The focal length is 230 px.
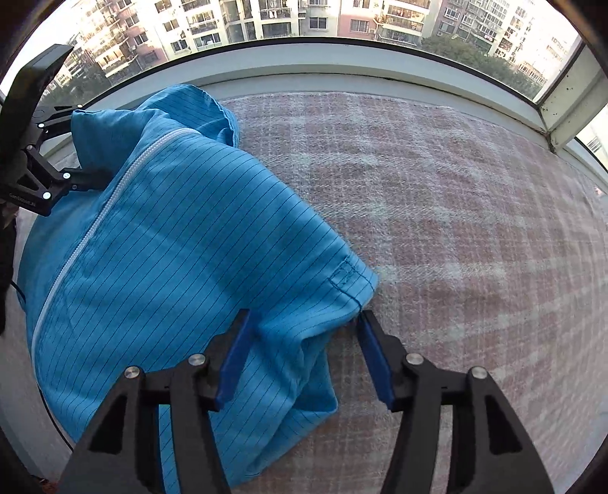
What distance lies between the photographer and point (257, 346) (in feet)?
0.395

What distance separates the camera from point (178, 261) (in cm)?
12.0

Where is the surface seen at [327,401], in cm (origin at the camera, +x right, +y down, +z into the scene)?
(1.4, 9.0, 12.2)

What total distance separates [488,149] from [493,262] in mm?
139

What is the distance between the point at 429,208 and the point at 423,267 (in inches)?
1.92

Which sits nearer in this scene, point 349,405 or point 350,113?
point 349,405

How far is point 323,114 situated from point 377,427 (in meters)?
0.261

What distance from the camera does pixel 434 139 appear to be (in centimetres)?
18.4

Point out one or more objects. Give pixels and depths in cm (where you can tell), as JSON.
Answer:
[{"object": "mat", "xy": [456, 209], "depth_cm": 16.5}, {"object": "window frame post", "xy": [562, 110]}, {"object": "jacket", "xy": [171, 247], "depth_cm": 12.0}]

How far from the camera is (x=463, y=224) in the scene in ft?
0.530

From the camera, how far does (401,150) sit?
0.586 feet

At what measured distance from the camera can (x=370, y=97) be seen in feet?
0.644

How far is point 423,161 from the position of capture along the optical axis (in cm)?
17.6

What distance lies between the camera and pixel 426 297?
0.148 meters

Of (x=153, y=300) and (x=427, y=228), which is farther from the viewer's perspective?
(x=427, y=228)

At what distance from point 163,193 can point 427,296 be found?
18.6 centimetres

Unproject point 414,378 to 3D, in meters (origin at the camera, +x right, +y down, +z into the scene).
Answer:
(0.038, 0.043, 0.066)

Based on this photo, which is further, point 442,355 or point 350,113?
point 350,113
